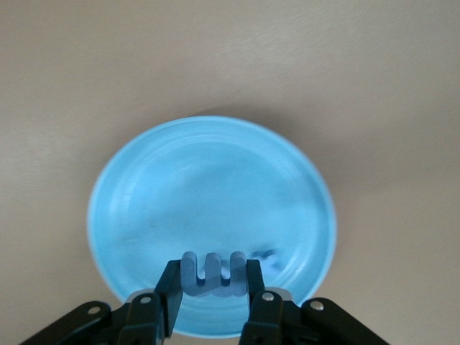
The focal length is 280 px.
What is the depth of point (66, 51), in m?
0.210
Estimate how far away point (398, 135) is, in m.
0.219
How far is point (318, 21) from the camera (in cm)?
19.9
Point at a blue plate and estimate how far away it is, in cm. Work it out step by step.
Pixel: (202, 185)
Endpoints: (89, 207), (334, 211)
Size in the image = √((334 − 89)² + (211 − 207)²) = 245 px
Physical size ≈ 18.9 cm
Depth = focal length × physical size ÷ size in the image = 280 × 18.9 ÷ 245 = 21.6 cm
